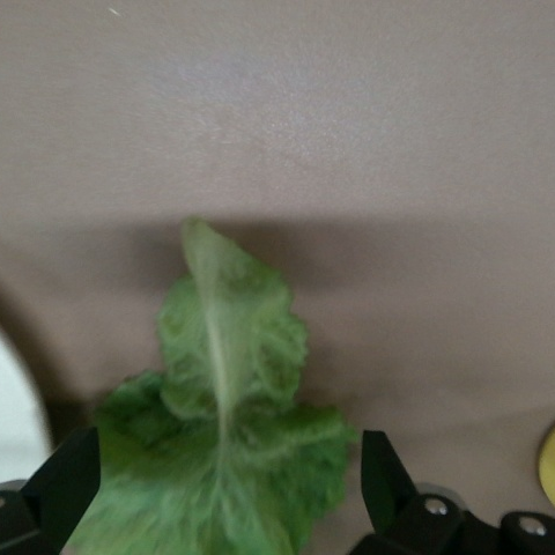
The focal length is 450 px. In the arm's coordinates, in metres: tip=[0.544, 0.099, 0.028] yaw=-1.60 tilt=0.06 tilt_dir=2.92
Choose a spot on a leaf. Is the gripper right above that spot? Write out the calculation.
Leaf: at (227, 439)
Where the gripper would land: (236, 426)
Gap right in the picture ≈ -0.004 m
Gap up in the picture ≈ -0.005 m
Picture right, in the arm's axes = (cos(yaw), sin(yaw)) = (cos(-1.60), sin(-1.60)) = (-0.029, -1.000)
Picture up, in the arm's axes = (-sin(yaw), cos(yaw)) = (1.000, -0.029)
Move = gap right · picture right + gap up · picture up = -0.004 · (-0.029, -1.000) + (-0.005) · (1.000, -0.029) = (-0.005, 0.004) m
Goal = tip + move = (0.544, 0.099) + (-0.005, 0.004) = (0.539, 0.103) m
Length of the move = √((-0.005)² + 0.004²) = 0.006 m
Lined up (within 0.02 m)? 0.006 < 0.02, so yes
